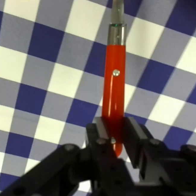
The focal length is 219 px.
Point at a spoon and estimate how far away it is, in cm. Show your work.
Position in the image: (115, 80)
Opposite edges: (104, 77), (125, 78)
Apparent span = sqrt((125 - 104)^2 + (78 - 77)^2) = 21 px
True span: about 1.5 cm
Distance from the camera = focal length * true span / apparent span = 219 * 1.5 / 21 = 15.6 cm
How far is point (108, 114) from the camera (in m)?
0.164
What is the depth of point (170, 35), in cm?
29.2
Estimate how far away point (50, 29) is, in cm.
29.1
